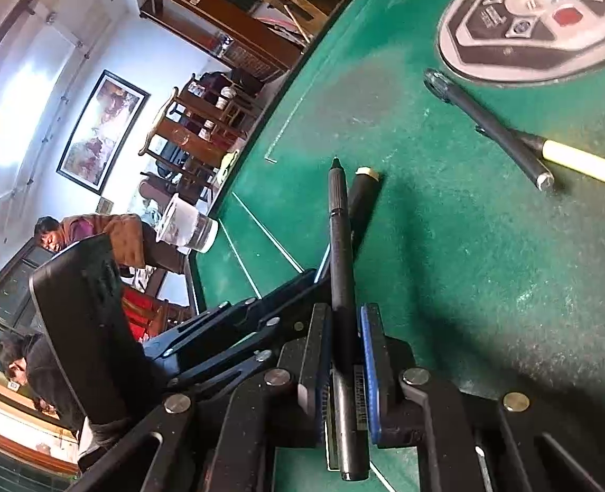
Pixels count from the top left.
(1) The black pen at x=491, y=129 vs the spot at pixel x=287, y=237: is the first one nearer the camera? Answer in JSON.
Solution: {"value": true}
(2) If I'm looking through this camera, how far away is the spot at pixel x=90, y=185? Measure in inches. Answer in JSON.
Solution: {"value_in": 165.2}
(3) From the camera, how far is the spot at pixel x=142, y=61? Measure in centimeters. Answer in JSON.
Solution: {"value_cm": 387.9}
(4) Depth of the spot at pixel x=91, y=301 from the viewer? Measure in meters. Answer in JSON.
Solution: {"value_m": 0.104}
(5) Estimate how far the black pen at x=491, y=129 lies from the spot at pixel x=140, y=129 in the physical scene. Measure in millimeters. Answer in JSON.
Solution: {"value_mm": 5017}
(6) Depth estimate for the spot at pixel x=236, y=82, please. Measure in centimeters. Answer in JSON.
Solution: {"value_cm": 377.7}
